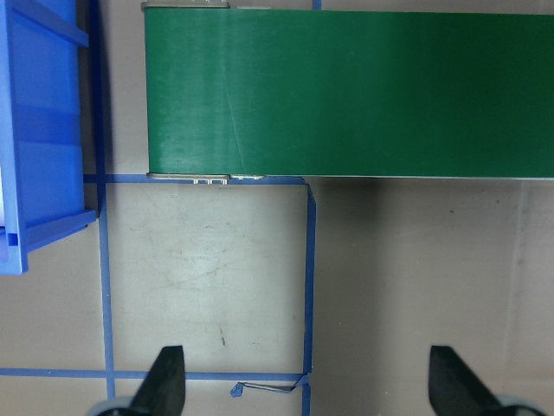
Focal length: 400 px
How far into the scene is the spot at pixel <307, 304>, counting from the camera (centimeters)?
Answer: ~47.5 centimeters.
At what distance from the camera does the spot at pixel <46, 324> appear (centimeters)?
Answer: ~48.1 centimeters.
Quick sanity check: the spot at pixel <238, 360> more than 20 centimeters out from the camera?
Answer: Yes.
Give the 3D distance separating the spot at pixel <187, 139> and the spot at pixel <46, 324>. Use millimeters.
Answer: ~299 millimeters.
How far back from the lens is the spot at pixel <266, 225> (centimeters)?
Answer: ~46.2 centimeters.
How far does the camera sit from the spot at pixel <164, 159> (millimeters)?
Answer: ~382 millimeters.
